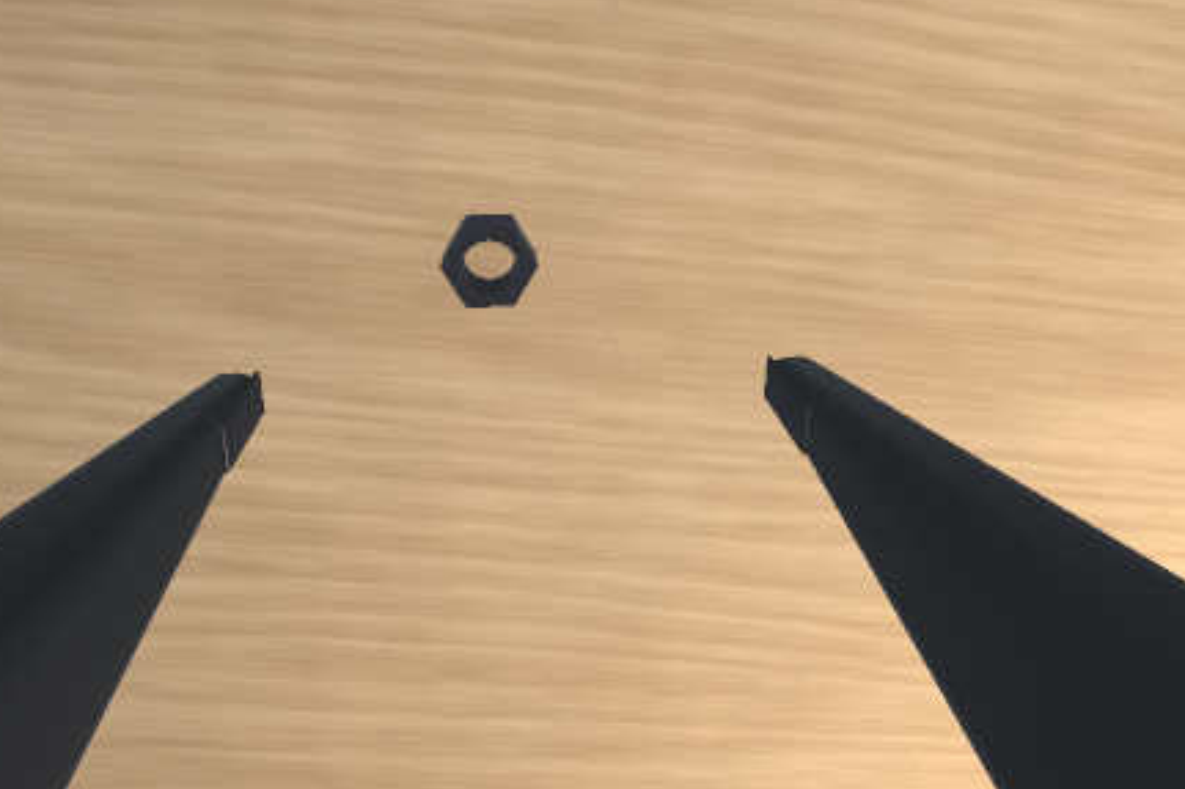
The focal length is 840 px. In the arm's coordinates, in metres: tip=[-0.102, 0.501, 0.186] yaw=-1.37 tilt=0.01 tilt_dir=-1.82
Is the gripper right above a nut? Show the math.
Nut: pixel (490, 287)
Going straight down, the gripper lands at: (501, 134)
Error right in the picture ≈ -0.008 m
Error up in the picture ≈ -0.068 m
Picture right, in the arm's axes = (cos(yaw), sin(yaw)) = (cos(-1.37), sin(-1.37)) = (0.199, -0.980)
Picture up, in the arm's axes = (-sin(yaw), cos(yaw)) = (0.980, 0.199)
Move = error right × picture right + error up × picture up = -0.008 × (0.199, -0.980) + (-0.068) × (0.980, 0.199) = (-0.068, -0.006) m
Target = tip + move = (-0.102, 0.501) + (-0.068, -0.006) = (-0.170, 0.495) m
Distance to move = √((-0.068)² + (-0.006)²) = 0.068 m
Lined up (within 0.02 m)? 0.068 ≥ 0.02, so no
